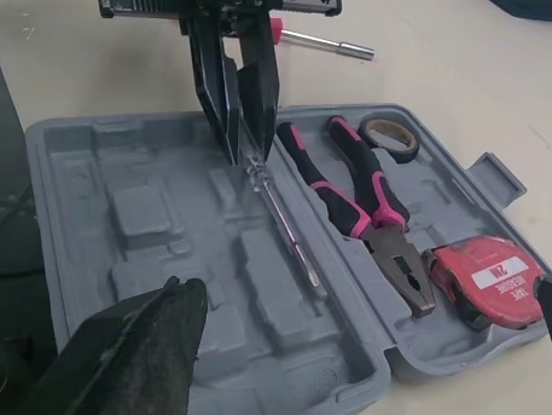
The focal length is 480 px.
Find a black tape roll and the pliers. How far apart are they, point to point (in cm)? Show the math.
Black tape roll: at (373, 126), depth ≈ 34.8 cm
Pliers: at (377, 219), depth ≈ 27.4 cm
Difference in the image plane ≈ 7.2 cm
Depth difference = 34.8 − 27.4 = 7.4 cm
Total distance = √(difference in the image plane² + depth difference²) = √(7.2² + 7.4²) = 10.3 cm
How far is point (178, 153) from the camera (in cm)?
28.0
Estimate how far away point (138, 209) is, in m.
0.234
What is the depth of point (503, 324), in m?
0.249
